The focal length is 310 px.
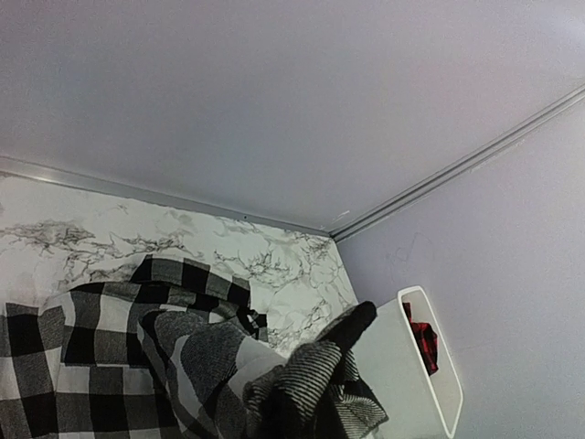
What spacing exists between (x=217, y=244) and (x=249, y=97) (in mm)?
249

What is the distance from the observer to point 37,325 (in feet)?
0.665

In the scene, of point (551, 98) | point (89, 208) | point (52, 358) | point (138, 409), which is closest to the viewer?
point (52, 358)

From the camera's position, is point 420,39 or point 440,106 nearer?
point 420,39

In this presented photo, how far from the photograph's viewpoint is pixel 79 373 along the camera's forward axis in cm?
23.1

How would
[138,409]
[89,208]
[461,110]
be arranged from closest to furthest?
1. [138,409]
2. [89,208]
3. [461,110]

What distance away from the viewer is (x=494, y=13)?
1.022 feet

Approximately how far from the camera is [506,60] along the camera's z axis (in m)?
0.415

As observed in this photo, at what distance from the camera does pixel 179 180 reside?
459 millimetres

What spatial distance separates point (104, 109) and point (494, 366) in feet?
3.154

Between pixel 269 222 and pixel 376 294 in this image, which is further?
pixel 376 294

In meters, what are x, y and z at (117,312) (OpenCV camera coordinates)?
(-0.204, 0.098, 0.298)

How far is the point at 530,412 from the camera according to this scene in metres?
0.551

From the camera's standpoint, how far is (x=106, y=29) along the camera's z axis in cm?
20.8

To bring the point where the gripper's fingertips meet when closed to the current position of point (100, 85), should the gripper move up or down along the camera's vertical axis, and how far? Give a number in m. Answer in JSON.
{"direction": "up", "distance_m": 0.201}

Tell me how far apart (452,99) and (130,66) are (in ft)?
1.704

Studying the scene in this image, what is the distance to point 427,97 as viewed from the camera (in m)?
0.468

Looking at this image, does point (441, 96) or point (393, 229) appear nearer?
point (441, 96)

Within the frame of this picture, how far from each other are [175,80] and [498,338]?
34.45 inches

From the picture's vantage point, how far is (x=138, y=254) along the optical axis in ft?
1.203

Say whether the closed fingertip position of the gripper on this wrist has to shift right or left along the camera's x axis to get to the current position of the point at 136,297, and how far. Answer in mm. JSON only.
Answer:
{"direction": "left", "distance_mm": 183}

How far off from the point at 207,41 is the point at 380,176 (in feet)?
1.700

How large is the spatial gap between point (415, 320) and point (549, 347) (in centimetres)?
39.0

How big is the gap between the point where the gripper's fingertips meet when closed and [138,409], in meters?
0.279

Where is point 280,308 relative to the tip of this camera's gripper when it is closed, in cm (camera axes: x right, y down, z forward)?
(-3.4, 9.8, 45.6)

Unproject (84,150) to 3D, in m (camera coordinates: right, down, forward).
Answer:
(-0.273, -0.096, 0.321)

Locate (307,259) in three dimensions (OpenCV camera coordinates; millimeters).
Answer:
(22, 79, 721)
